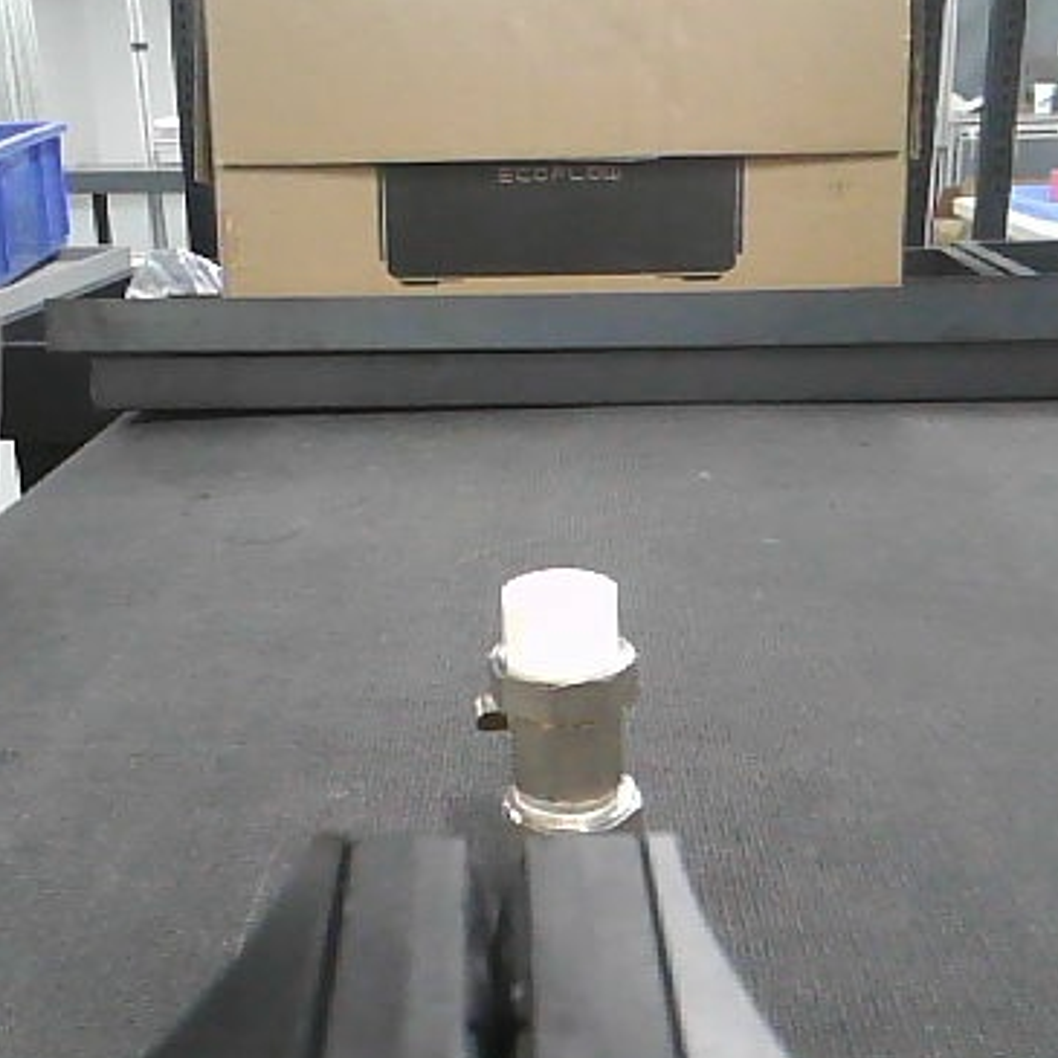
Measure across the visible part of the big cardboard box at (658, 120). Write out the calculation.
Actual span ~ 43.3 cm
Edge pixels: (213, 132), (906, 114)
Span in the image = sqrt((906 - 213)**2 + (132 - 114)**2) = 693 px
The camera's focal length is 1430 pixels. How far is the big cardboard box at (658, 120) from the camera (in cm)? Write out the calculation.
Depth = focal length * actual span / span in the image = 1430 * 43.3 / 693 = 89.3 cm
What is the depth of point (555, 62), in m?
0.890
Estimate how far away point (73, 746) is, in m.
0.523
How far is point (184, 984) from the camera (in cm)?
38.3
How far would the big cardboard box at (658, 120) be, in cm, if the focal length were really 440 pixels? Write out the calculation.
Depth = focal length * actual span / span in the image = 440 * 43.3 / 693 = 27.5 cm
